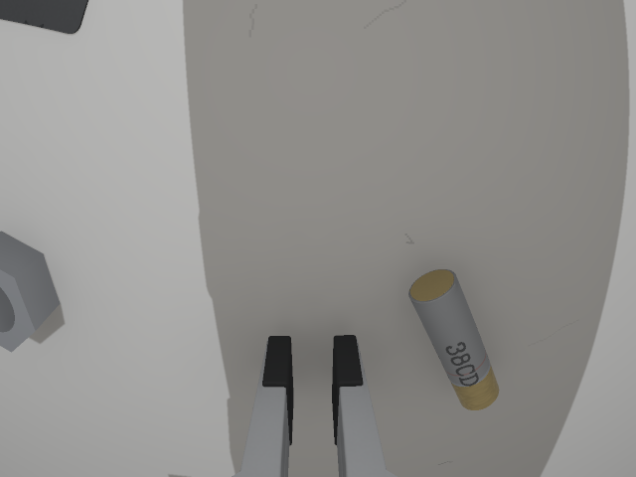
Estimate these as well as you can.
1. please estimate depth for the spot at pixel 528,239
about 4.5 inches
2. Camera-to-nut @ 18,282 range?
about 3.9 inches
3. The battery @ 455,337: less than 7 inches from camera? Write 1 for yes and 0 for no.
1
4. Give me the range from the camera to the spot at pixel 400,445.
about 5.8 inches
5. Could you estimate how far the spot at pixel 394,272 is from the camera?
about 4.6 inches
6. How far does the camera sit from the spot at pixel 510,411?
about 5.6 inches
